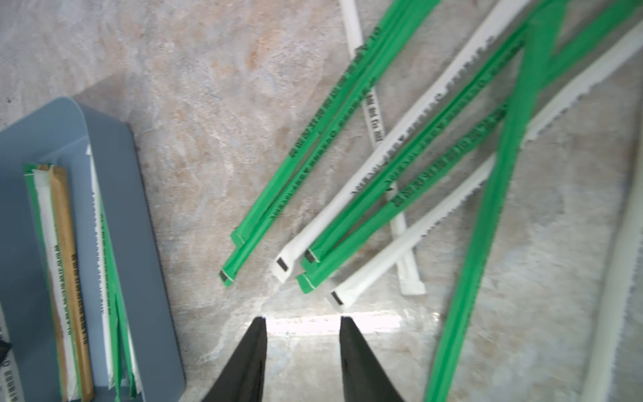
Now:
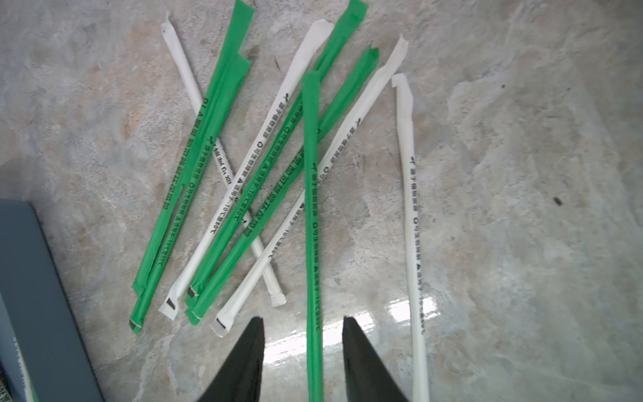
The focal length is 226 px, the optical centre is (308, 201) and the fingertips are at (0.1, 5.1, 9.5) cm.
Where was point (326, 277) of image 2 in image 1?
[482, 275]
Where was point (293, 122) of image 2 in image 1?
[493, 74]
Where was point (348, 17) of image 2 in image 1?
out of view
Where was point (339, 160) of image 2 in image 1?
[542, 135]
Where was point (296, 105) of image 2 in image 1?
[501, 52]
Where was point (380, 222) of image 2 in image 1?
[579, 223]
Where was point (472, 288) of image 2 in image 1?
out of view
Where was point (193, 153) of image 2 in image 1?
[341, 96]
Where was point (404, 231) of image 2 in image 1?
[613, 241]
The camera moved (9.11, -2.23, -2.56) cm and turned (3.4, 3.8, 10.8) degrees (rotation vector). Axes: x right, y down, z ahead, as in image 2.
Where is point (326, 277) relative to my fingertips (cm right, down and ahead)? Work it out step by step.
In image 1: (482, 275)
Lens distortion: small
Without the rotation = (482, 275) rotated by (-3.4, -3.8, -10.8) degrees = (473, 254)
Shift in x = 473 − 326 = 147 px
Pixels from centre = 473 − 308 = 165 px
Depth = (focal length × move right − pixels from centre × move ahead) / shift = (226 × 9.11 − 165 × (-2.56)) / 147 = (2058.86 − (-422.4)) / 147 = 2481.26 / 147 = 16.9 cm
Right of the camera ≈ 1.4 cm
Down from the camera ≈ 5.3 cm
Offset = (right, down, depth) − fingertips = (1.4, 5.3, 16.9) − (0.1, 5.1, 9.5) = (1.3, 0.2, 7.4) cm
Is that point where the fingertips would close? no
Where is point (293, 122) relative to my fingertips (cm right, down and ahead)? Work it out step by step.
In image 1: (493, 74)
Lens distortion: small
Without the rotation = (493, 74) rotated by (-3.4, -3.8, -10.8) degrees = (441, 68)
Shift in x = 441 − 293 = 148 px
Pixels from centre = 441 − 308 = 133 px
Depth = (focal length × move right − pixels from centre × move ahead) / shift = (226 × 9.11 − 133 × (-2.56)) / 148 = (2058.86 − (-340.48)) / 148 = 2399.34 / 148 = 16.2 cm
Right of the camera ≈ -1.1 cm
Down from the camera ≈ -5.3 cm
Offset = (right, down, depth) − fingertips = (-1.1, -5.3, 16.2) − (0.1, 5.1, 9.5) = (-1.2, -10.4, 6.7) cm
Is that point where the fingertips would close? no
